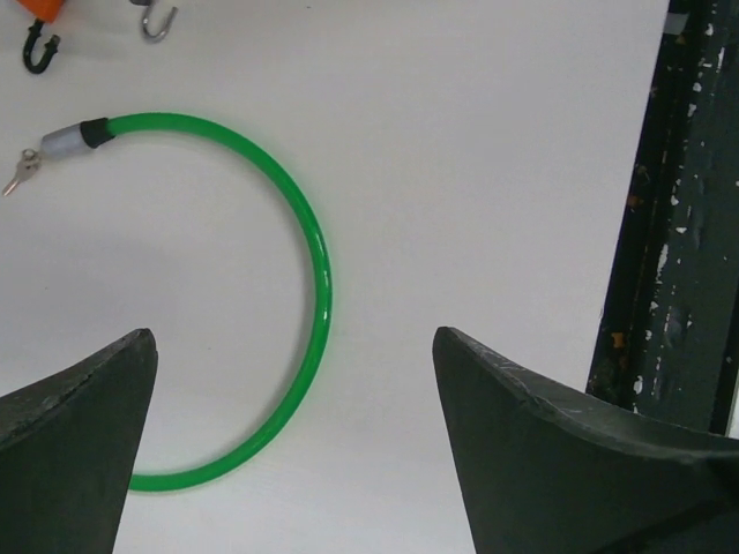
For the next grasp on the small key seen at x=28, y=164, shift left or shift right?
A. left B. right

A

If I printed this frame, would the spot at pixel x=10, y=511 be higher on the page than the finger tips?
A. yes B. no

B

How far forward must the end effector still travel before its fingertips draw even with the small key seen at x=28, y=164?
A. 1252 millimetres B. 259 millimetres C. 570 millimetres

B

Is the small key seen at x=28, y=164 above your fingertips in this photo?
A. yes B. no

A

